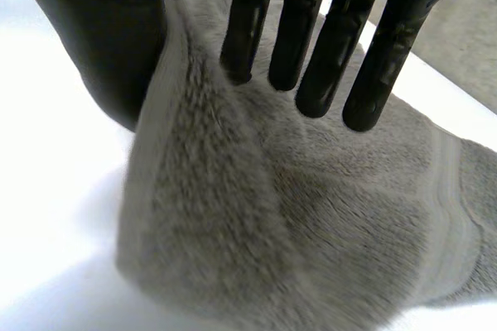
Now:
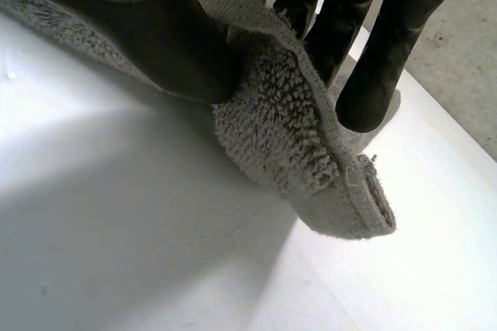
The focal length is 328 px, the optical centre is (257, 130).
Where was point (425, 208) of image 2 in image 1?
out of view
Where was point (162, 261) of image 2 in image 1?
[346, 321]
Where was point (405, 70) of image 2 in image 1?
[486, 108]
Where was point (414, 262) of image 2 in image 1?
out of view
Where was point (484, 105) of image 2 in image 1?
out of view
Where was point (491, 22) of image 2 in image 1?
out of view
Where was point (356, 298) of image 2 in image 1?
out of view
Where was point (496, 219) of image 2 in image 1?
out of view
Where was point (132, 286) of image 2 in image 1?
out of view
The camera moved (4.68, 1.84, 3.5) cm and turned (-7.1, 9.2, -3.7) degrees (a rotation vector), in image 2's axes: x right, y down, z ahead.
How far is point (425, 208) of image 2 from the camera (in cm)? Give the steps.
Match in image 1: out of view, so can't triangulate
Depth by eye ≈ 28.1 cm
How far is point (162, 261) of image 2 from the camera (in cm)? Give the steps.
Match in image 1: (346, 321)
Lens distortion: small
Without the rotation = (346, 321) rotated by (7.1, -9.2, 3.7) degrees = (278, 269)
Parallax in x = 278 − 162 = 116 px
Pixels from centre = 278 − 257 = 21 px
Depth = (focal length × move right − pixels from centre × move ahead) ÷ parallax = (328 × 4.68 − 21 × 3.5) ÷ 116 = (1535.04 − 73.5) ÷ 116 = 1461.54 ÷ 116 = 12.6 cm
